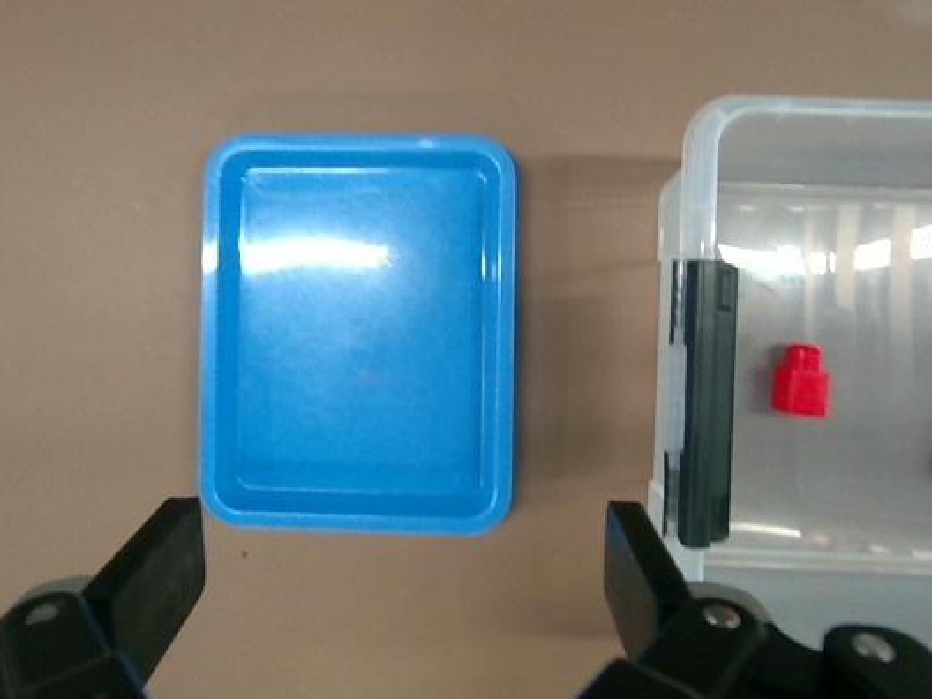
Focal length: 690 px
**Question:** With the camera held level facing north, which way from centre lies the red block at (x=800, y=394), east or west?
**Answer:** east

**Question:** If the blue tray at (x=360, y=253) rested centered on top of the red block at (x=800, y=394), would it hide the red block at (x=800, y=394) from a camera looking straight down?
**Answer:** yes

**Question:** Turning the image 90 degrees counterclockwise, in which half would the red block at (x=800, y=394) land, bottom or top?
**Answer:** top

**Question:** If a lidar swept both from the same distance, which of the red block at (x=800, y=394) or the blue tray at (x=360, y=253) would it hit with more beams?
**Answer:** the blue tray

